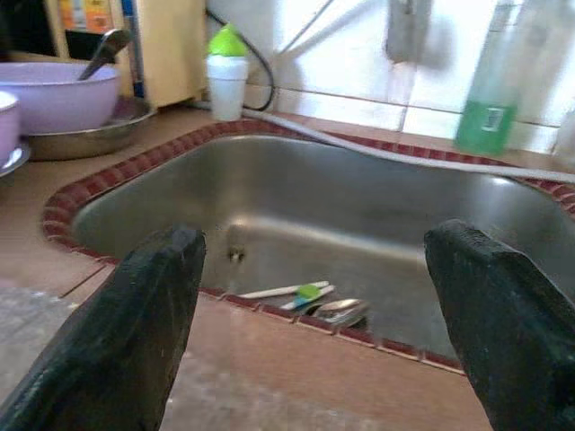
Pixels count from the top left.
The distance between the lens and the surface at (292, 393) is 13.8 cm.
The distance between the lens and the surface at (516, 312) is 6.4 cm.
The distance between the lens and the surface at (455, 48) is 46.0 cm.
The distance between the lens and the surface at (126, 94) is 43.4 cm.
